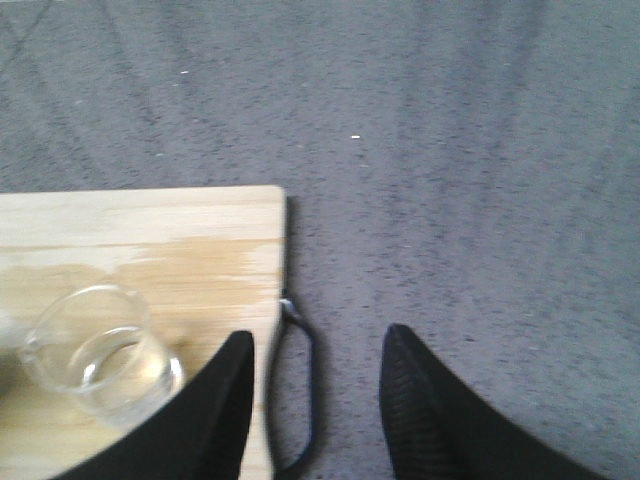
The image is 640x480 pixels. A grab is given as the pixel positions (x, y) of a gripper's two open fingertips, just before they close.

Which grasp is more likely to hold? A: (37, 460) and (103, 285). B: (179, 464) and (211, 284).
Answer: A

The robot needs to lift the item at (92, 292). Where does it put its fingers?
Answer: [[75, 453], [156, 294]]

